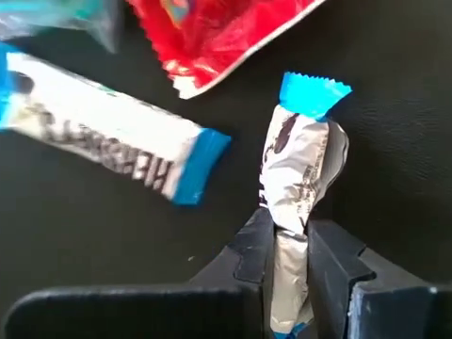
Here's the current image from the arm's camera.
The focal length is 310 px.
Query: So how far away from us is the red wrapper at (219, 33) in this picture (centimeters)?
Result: 10.0 cm
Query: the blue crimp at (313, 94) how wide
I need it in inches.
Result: 0.5 in
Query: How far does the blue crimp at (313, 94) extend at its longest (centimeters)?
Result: 1.9 cm
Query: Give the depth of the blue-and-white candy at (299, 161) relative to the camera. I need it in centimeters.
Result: 9.5 cm
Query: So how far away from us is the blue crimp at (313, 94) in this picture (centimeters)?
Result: 9.8 cm
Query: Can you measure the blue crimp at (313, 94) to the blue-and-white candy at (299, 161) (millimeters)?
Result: 22 mm
